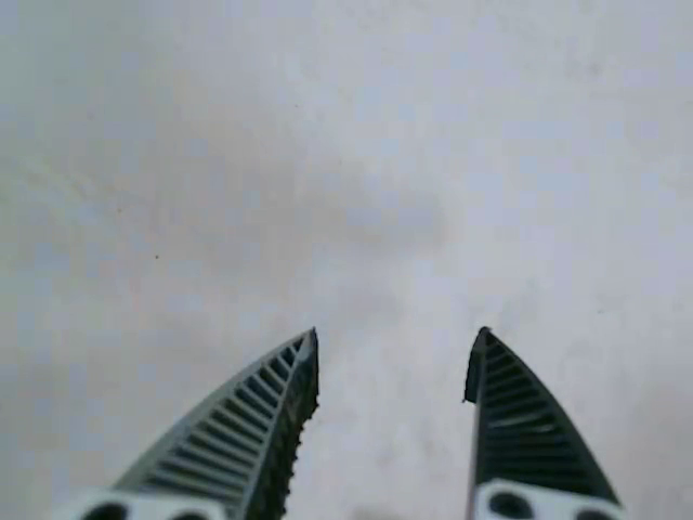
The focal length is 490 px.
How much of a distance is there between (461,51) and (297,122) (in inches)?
2.46

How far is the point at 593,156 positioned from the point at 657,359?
0.075 meters

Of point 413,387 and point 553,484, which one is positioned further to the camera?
point 413,387

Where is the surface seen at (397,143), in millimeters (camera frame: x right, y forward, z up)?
(17, 165, 40)

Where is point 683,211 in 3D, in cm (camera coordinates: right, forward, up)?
(12.2, 17.7, 1.8)

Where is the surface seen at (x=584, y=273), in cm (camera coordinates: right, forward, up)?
(8.3, 17.1, -0.4)

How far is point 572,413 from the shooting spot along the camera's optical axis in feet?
0.553

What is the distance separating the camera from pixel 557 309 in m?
0.169

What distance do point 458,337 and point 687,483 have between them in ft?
0.323

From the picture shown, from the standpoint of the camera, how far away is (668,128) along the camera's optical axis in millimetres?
178

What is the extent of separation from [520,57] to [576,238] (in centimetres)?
6.6

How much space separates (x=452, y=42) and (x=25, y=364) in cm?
17.1

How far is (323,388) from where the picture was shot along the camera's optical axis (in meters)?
0.157

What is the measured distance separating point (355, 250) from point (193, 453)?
0.090 meters

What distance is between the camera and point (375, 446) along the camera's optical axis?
15.9 cm

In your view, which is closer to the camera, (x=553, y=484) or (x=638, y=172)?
(x=553, y=484)

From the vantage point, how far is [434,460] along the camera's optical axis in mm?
161

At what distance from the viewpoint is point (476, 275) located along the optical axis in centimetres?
16.6

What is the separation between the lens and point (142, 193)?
0.505 ft

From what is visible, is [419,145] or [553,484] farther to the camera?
[419,145]

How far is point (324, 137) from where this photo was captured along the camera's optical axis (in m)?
0.162
